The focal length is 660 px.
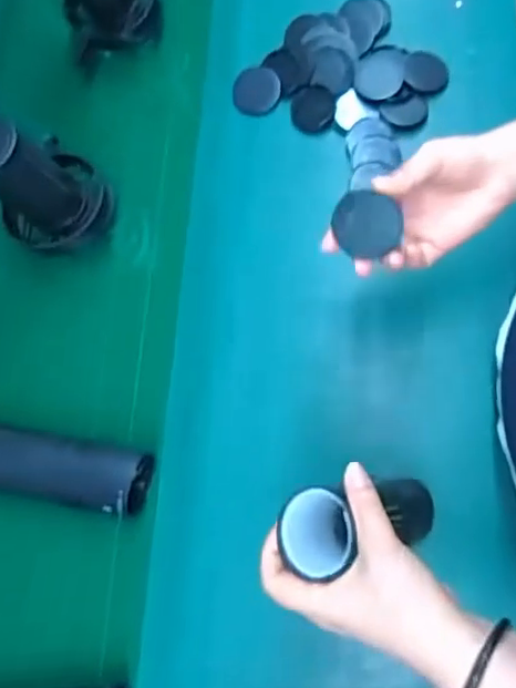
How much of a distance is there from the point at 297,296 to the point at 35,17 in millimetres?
1057

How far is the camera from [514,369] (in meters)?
0.48

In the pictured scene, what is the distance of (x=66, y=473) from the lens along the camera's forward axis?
60.5cm

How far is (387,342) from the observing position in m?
0.68

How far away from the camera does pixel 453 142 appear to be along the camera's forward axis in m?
0.44

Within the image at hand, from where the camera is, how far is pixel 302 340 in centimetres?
69.2

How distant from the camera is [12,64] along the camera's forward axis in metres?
1.49

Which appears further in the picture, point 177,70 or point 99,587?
point 99,587

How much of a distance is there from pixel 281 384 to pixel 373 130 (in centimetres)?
28.0

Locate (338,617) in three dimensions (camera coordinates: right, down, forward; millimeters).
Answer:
(53, 157, 425)

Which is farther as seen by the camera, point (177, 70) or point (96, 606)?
point (96, 606)

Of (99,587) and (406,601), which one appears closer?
(406,601)

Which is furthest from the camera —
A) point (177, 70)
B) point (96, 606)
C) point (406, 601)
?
point (96, 606)

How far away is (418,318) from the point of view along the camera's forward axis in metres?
0.66

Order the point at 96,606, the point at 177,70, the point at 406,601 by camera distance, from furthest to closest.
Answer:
1. the point at 96,606
2. the point at 177,70
3. the point at 406,601

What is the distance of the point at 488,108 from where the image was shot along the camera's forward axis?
1198 mm

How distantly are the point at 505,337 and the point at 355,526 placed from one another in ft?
0.65

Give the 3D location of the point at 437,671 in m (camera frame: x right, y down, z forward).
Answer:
(0.105, 0.178, 0.396)

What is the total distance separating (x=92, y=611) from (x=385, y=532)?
2.299 feet

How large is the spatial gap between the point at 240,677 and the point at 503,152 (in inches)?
19.57

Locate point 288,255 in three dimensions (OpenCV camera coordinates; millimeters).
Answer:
(35, -96, 673)

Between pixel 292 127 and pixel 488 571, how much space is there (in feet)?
1.49

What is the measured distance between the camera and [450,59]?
3.704 feet
